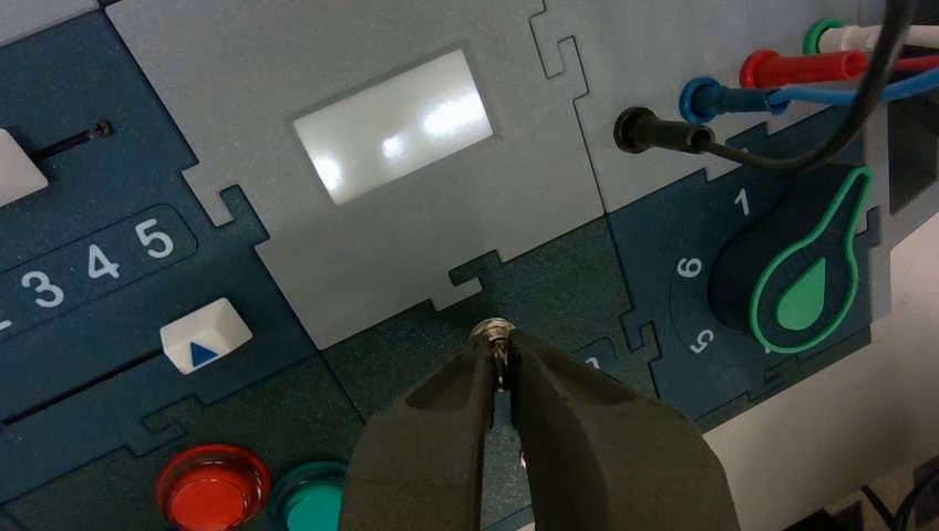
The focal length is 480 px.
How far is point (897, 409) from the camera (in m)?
0.353
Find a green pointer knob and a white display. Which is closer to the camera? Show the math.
Green pointer knob: pixel (804, 283), depth ≈ 15.6 cm
White display: pixel (392, 112), depth ≈ 12.8 cm
Depths: 12.8 < 15.6
Answer: white display
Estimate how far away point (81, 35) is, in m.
0.107
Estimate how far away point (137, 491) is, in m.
0.146
